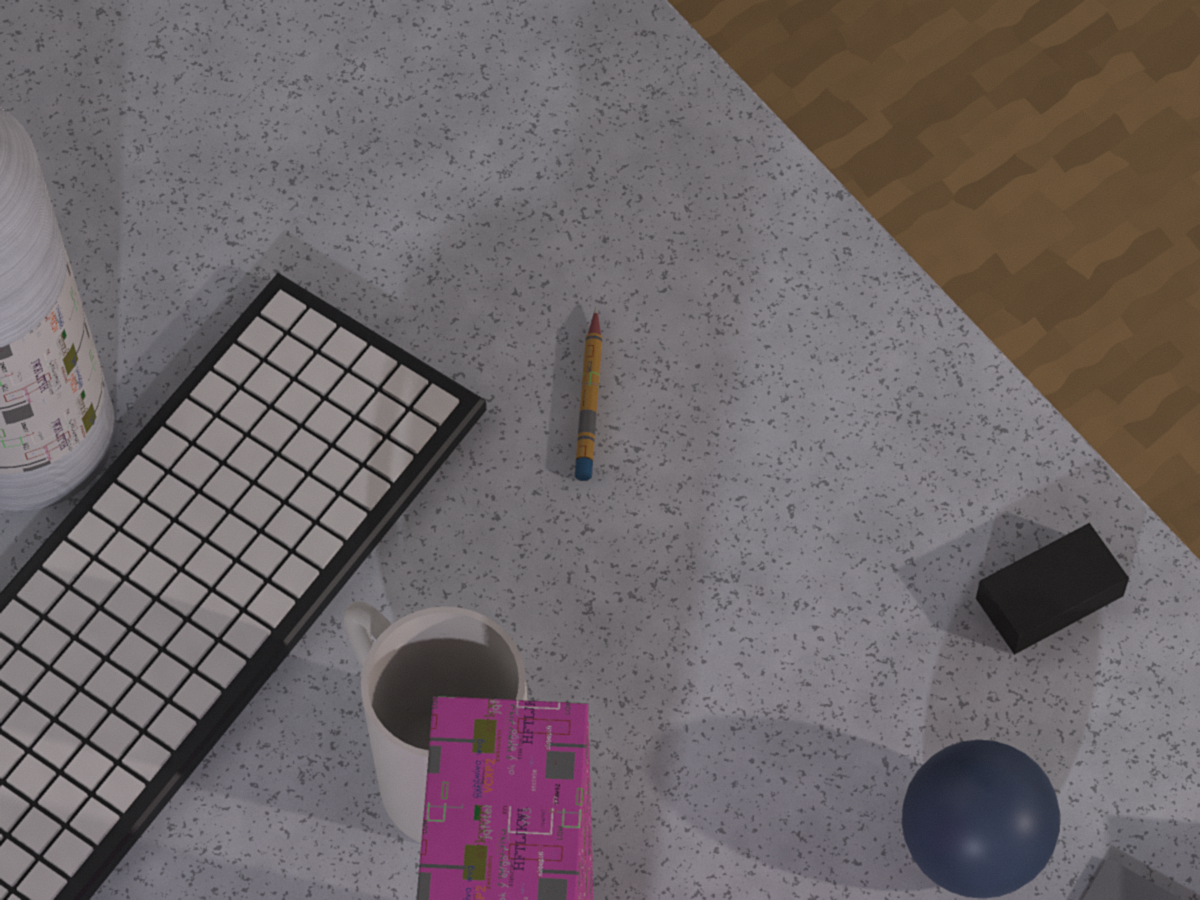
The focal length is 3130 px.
Q1. What distance separates the ball at [981, 819] from the camera?
(1) 0.86m
(2) 3.55m
(3) 2.21m
(4) 1.38m
A1. 4

Q2. How far from the camera would you say the pen at [589, 400] is?
(1) 1.55m
(2) 1.05m
(3) 0.71m
(4) 0.48m
A2. 1

Q3. Work out how far point [1129, 106] is from the pen at [589, 400].
(1) 0.41m
(2) 0.66m
(3) 1.75m
(4) 1.07m
A3. 4

Q4. Tell me how far into the scene the block at [1052, 588] sits, measured from the camera.
(1) 3.15m
(2) 6.66m
(3) 0.70m
(4) 1.49m
A4. 4

Q5. What is the depth value of point [1074, 68]?
(1) 1.70m
(2) 2.52m
A5. 2

Q6. Guess how far point [299, 159] is from the lens.
(1) 2.42m
(2) 1.63m
A6. 2

Q7. Is point [221, 387] out past 3m from the camera?
(1) No
(2) Yes
A7. 1

